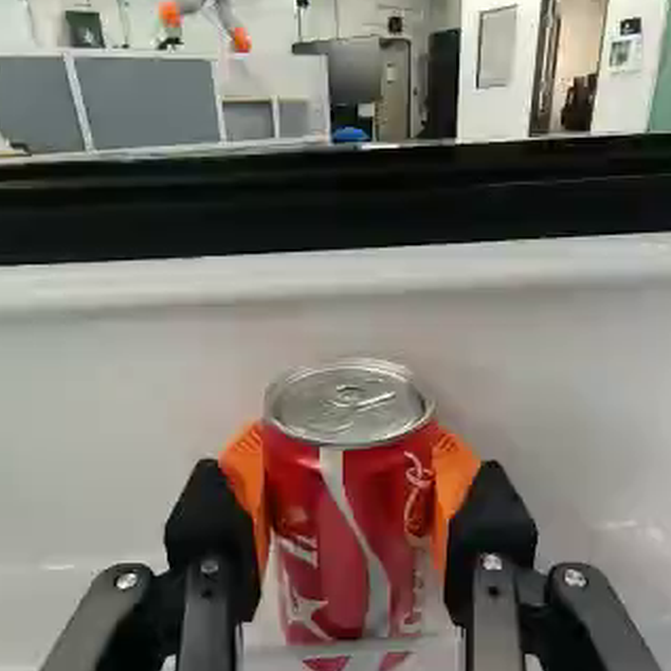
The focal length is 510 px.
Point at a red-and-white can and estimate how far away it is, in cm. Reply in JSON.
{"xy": [348, 432], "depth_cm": 14.8}
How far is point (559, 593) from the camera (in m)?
0.120
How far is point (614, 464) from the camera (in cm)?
21.6
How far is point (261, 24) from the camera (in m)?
7.149
